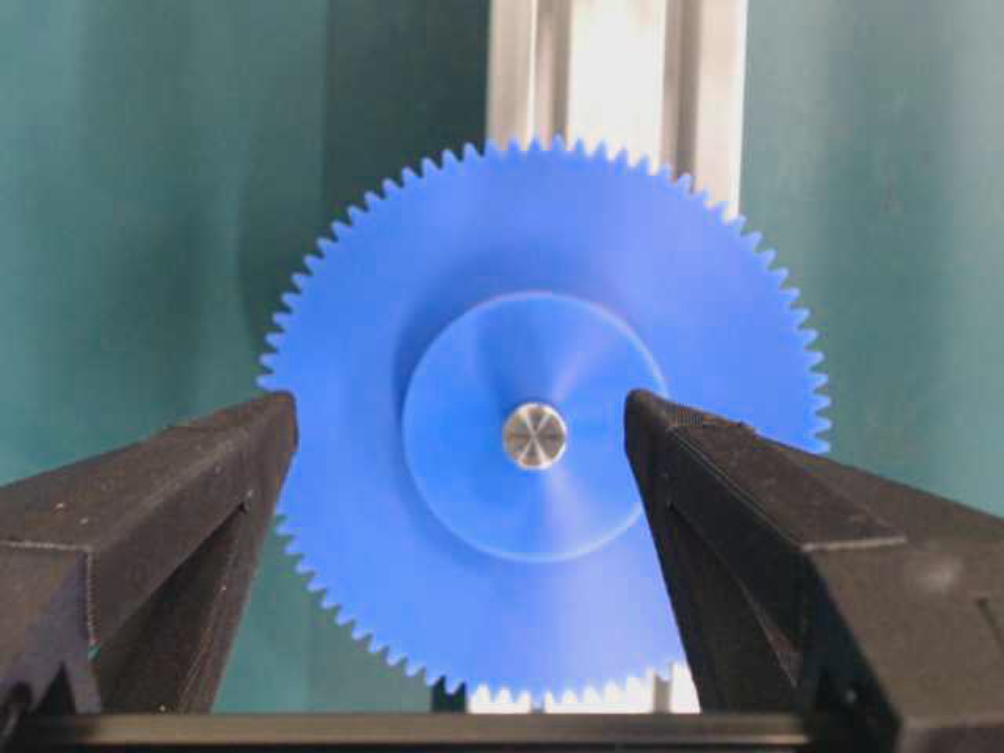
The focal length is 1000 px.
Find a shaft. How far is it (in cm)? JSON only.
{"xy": [535, 433], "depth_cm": 19.2}
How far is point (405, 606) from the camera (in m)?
0.223
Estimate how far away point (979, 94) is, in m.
0.261
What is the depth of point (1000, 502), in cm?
25.3
